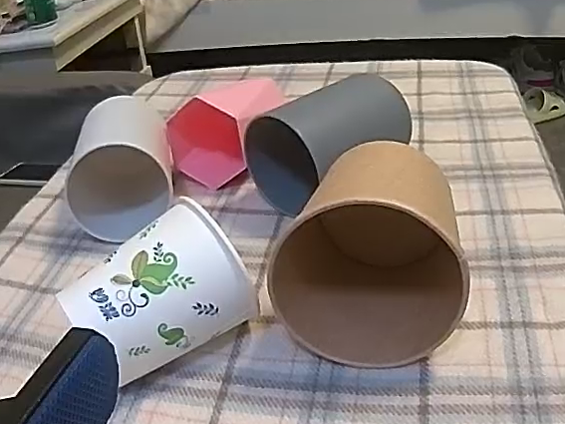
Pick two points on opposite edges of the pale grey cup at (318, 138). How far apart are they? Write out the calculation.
Actual span ~ 11.6 cm
Opposite edges: (254, 180), (396, 89)
Span in pixels = sqrt((396 - 254)**2 + (180 - 89)**2) = 169 px
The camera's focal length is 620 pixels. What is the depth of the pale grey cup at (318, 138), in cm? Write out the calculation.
Distance from the camera = focal length * actual span / span in pixels = 620 * 11.6 / 169 = 42.6 cm
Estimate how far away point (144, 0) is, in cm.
151.2
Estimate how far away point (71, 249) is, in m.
0.370
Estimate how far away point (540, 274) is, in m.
0.331
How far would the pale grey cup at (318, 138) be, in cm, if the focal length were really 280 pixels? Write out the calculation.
Distance from the camera = focal length * actual span / span in pixels = 280 * 11.6 / 169 = 19.2 cm
